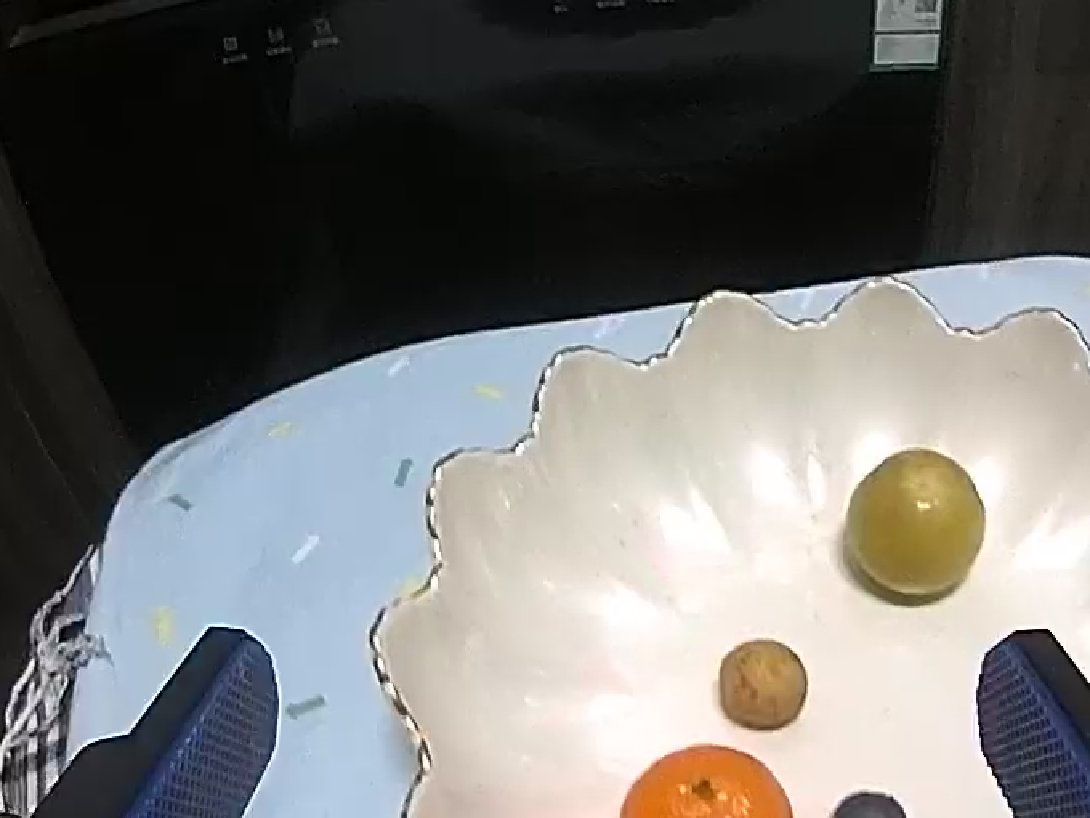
(1) Is the smooth green fruit @ (919,515) under 0.8 in wide? Reply YES or NO.
Solution: NO
(2) Which side of the image would the smooth green fruit @ (919,515) move toward on its way to the white scalloped bowl @ (659,523), the left or the right?
Solution: Left
